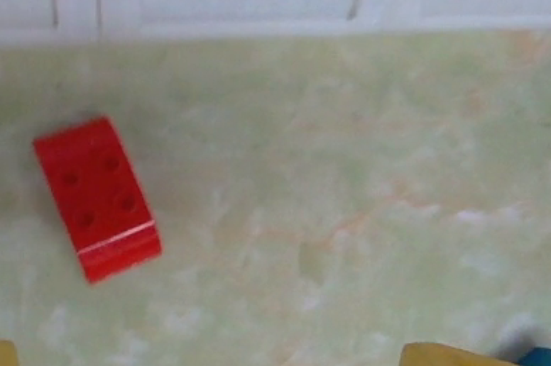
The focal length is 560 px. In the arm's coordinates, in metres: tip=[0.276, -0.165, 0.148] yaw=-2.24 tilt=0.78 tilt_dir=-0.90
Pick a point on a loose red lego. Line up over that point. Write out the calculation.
Loose red lego: at (97, 197)
Going straight down, the gripper lands at: (132, 315)
Error right in the picture ~ -0.018 m
Error up in the picture ~ 0.043 m
Picture right, in the arm's axes = (cos(yaw), sin(yaw)) = (cos(-2.24), sin(-2.24)) = (-0.620, -0.784)
Picture up, in the arm's axes = (-sin(yaw), cos(yaw)) = (0.784, -0.620)
Move = error right * picture right + error up * picture up = -0.018 * (-0.620, -0.784) + 0.043 * (0.784, -0.620) = (0.045, -0.013) m
Goal = tip + move = (0.276, -0.165) + (0.045, -0.013) = (0.321, -0.178) m
Length of the move = sqrt(0.045**2 + (-0.013)**2) = 0.047 m
Lined up already (within 0.02 m)? 0.047 >= 0.02, so no
